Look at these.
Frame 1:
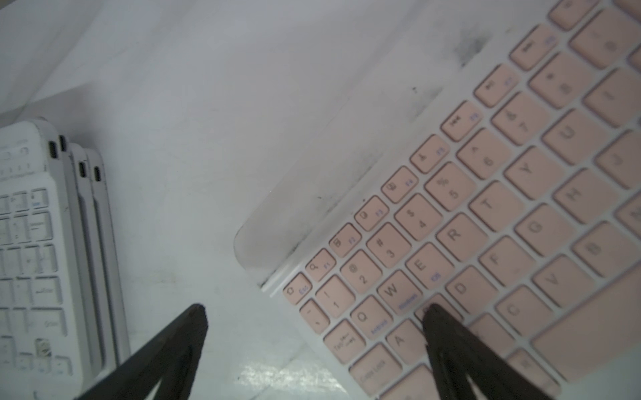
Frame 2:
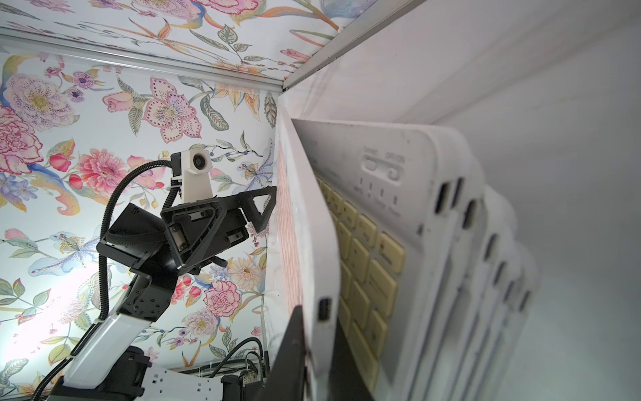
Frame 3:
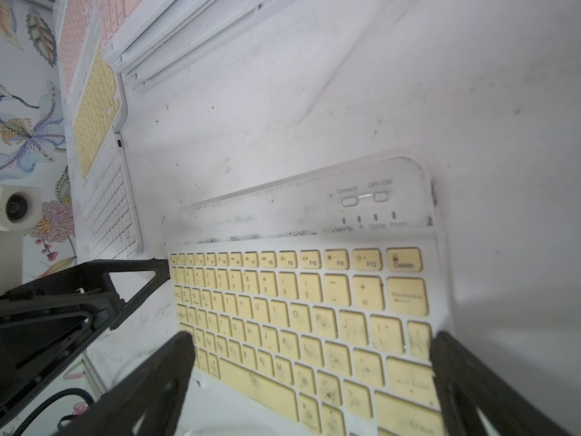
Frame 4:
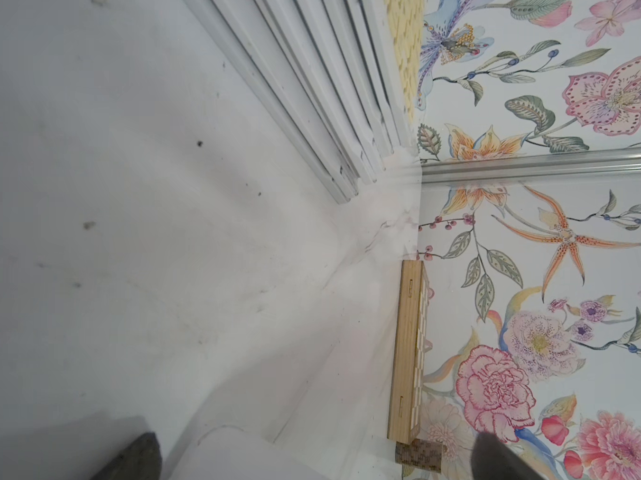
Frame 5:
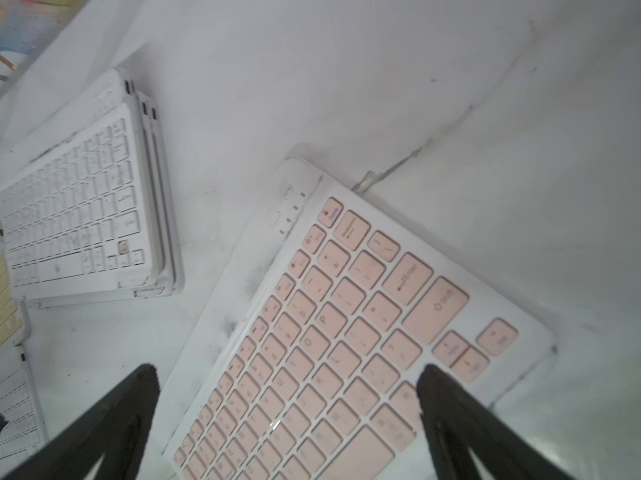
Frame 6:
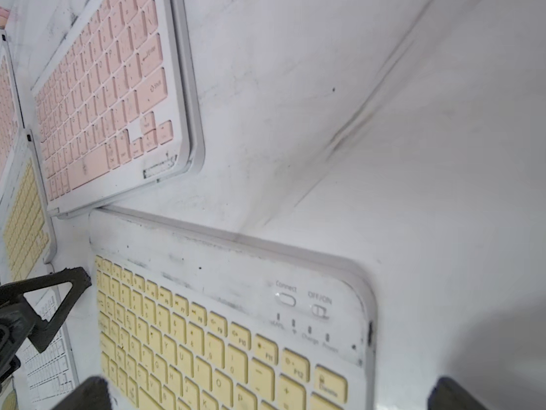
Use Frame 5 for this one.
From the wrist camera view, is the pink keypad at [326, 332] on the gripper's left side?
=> No
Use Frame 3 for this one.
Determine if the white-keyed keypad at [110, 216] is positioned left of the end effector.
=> Yes
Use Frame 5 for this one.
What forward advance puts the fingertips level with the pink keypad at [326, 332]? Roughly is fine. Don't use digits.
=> Five centimetres
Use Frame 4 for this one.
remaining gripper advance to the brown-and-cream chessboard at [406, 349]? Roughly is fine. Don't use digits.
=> Thirty centimetres
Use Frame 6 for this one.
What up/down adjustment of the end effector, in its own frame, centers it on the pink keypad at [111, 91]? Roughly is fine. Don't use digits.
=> Up six centimetres
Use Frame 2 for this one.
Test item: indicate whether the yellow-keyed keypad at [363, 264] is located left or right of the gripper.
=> Right
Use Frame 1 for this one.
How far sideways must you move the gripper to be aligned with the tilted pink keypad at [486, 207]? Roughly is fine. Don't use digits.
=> Right seven centimetres
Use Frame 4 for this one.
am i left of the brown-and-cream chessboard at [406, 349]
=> Yes
